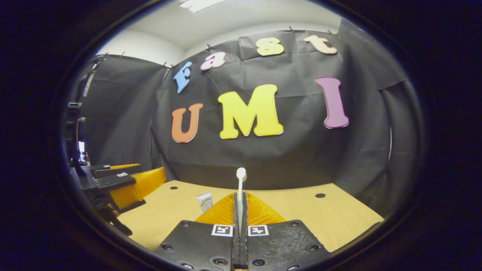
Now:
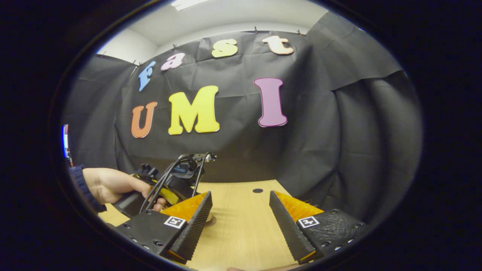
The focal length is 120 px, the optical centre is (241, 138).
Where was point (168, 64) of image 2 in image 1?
[208, 64]
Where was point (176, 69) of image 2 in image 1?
[219, 68]
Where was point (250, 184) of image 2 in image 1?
[310, 189]
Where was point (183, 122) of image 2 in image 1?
[239, 125]
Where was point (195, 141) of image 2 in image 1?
[254, 145]
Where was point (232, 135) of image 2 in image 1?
[298, 138]
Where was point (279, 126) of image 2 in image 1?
[342, 127]
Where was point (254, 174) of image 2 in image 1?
[315, 178]
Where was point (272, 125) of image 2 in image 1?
[337, 126]
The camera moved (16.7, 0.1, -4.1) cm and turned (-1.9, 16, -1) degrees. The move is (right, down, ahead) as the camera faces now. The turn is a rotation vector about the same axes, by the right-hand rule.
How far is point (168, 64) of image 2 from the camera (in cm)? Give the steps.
Same point in image 1: (208, 64)
Lens distortion: too large to triangulate
Depth by eye ≈ 72.1 cm
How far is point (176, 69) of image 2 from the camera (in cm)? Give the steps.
Same point in image 1: (219, 68)
Lens distortion: too large to triangulate
Depth by eye ≈ 70.8 cm
